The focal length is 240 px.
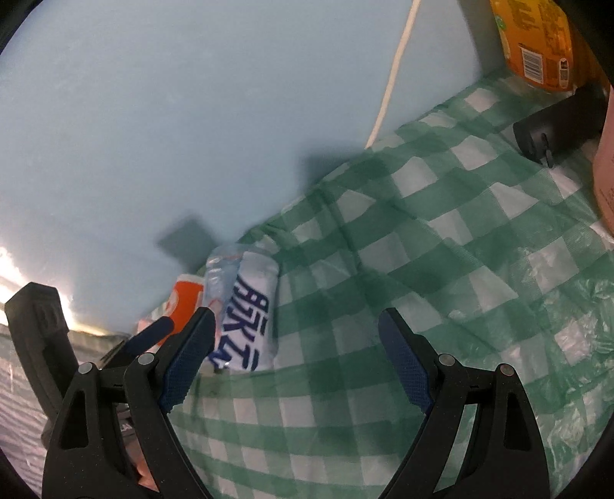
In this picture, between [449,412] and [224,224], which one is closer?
[449,412]

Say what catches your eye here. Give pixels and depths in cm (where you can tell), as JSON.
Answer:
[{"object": "clear cup", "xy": [245, 307]}, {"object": "orange cup", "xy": [184, 303], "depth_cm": 24.0}]

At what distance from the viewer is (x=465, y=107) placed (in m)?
0.156

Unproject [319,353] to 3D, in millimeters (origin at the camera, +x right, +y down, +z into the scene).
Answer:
(17, 86, 183)

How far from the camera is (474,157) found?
5.62 inches

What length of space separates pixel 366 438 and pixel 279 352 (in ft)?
0.371

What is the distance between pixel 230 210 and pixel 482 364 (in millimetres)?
286

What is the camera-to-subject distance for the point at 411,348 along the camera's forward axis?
77 mm

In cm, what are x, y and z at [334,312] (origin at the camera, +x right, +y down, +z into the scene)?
(2.9, 5.2, 18.8)

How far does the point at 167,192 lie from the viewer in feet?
0.746

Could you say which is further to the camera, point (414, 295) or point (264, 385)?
point (264, 385)

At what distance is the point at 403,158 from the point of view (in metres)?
0.189

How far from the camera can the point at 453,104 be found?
0.547 feet

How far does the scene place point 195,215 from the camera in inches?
10.46

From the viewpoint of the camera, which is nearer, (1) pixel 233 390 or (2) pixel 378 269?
(2) pixel 378 269

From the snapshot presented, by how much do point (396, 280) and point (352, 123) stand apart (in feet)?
0.495

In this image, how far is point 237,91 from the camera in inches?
6.22

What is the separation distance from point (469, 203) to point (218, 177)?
0.759ft
